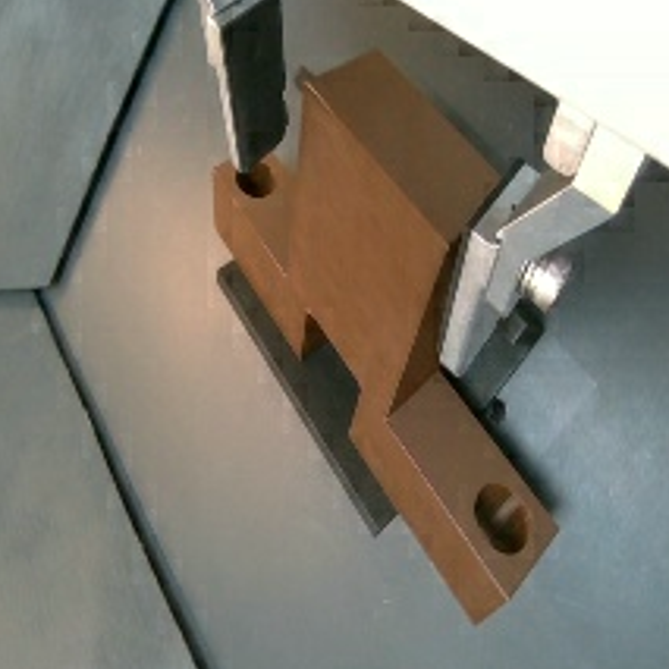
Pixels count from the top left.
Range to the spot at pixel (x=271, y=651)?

~265 mm

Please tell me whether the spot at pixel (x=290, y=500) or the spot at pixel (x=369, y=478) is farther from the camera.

the spot at pixel (x=290, y=500)

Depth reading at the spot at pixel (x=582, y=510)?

~193 mm

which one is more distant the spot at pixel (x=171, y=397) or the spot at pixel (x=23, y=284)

the spot at pixel (x=23, y=284)

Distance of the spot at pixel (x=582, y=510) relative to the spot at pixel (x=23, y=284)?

~378 mm

